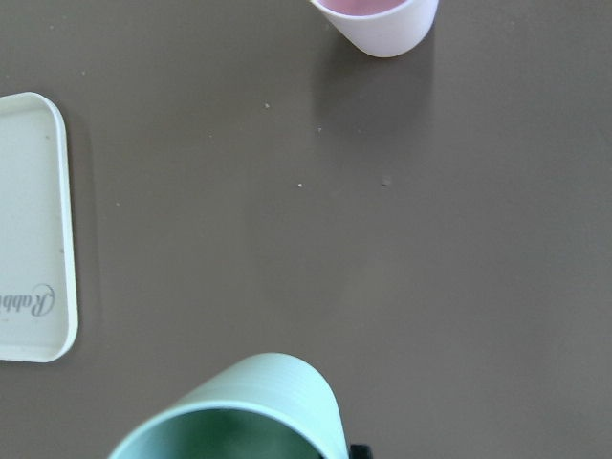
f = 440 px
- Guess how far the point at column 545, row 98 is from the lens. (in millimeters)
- 259 millimeters
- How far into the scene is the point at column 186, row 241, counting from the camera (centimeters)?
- 33.4 centimeters
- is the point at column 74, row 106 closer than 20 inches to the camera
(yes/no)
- yes
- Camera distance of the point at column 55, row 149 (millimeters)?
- 367 millimeters
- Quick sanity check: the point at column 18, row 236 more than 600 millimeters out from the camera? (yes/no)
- no
